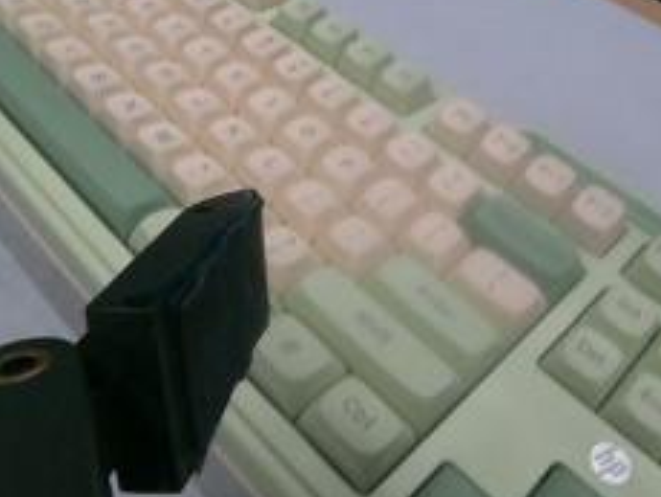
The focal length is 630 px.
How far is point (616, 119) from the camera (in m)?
0.32
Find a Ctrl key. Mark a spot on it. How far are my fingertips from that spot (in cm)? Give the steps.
Where the fingertips would meet: pixel (470, 248), depth ≈ 11.2 cm
Ctrl key: pixel (352, 426), depth ≈ 13.9 cm
Ahead = object depth - fingertip depth = 13.9 - 11.2 = 2.7 cm
Right of the fingertips ≈ -2.4 cm
Down from the fingertips ≈ 4.1 cm
Straight-line distance = √(ahead² + right² + down²) = √(2.7² + (-2.4)² + 4.1²) = 5.5 cm
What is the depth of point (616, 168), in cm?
28.7
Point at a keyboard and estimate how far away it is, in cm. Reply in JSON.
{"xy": [478, 412], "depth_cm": 15.4}
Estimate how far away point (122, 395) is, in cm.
6.7
